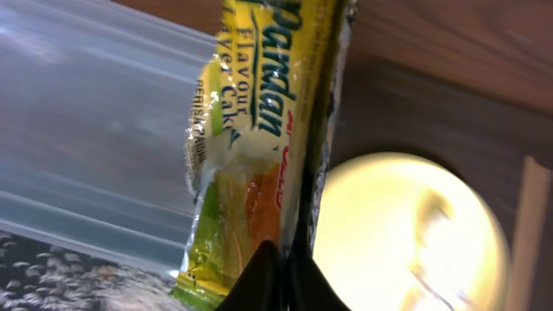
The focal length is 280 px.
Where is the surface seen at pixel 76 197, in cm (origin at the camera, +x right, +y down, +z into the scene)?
(-18.0, 3.7, 24.7)

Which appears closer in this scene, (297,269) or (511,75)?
(297,269)

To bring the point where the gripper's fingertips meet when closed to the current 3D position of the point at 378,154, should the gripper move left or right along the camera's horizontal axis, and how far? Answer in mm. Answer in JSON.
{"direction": "right", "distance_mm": 92}

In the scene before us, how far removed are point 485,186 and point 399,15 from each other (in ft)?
0.60

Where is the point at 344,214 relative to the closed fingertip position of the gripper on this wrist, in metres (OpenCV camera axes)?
(0.060, 0.019, 0.158)

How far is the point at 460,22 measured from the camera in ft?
0.89

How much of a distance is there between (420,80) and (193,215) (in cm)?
24.6

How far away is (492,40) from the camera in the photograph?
27.3cm

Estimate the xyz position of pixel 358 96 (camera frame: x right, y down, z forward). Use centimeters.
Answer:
(7.4, -5.6, 26.2)

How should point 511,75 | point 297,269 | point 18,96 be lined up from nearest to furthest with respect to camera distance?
point 297,269
point 18,96
point 511,75

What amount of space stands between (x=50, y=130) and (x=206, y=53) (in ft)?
0.51

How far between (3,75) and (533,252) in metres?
0.51

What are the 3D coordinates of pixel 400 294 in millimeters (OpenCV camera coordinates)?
(111, 126, 254)

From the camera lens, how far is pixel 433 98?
265 mm

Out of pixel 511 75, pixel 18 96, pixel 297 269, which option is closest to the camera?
pixel 297 269

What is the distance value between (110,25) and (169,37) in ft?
0.18

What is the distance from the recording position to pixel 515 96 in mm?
269

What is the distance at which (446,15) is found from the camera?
0.27 metres

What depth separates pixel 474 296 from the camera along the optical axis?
24.9cm

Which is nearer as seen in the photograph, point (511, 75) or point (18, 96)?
point (18, 96)

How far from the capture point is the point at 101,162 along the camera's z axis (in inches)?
9.81

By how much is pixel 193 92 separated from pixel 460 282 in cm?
30.0

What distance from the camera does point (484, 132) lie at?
26.6cm

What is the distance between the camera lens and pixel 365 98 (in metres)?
0.26

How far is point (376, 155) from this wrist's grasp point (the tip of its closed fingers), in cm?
18.5

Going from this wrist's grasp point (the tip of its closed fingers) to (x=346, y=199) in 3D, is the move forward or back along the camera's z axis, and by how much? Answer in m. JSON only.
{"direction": "forward", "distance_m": 0.157}
